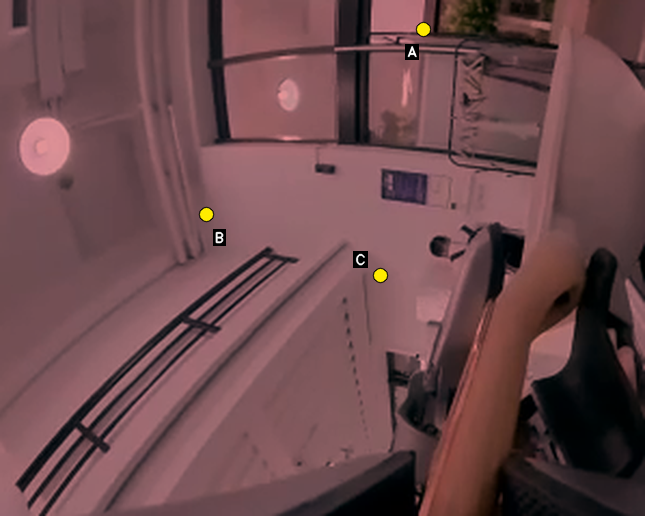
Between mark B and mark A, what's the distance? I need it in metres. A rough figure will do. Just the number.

2.8

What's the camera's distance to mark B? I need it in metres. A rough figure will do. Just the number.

3.9

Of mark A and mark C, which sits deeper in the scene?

mark C

